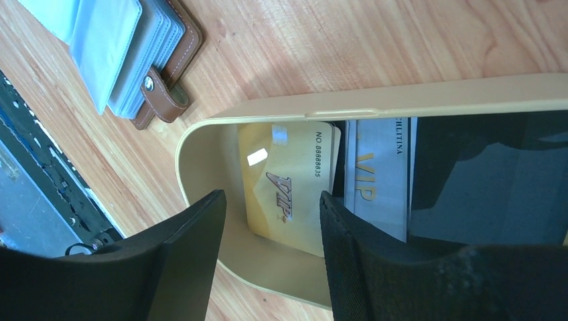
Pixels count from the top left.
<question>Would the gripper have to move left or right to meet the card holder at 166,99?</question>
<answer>Left.</answer>
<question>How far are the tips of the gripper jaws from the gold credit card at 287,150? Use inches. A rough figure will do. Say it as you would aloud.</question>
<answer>One inch.</answer>
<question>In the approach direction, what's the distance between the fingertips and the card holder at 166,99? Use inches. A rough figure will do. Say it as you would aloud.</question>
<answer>Two inches.</answer>
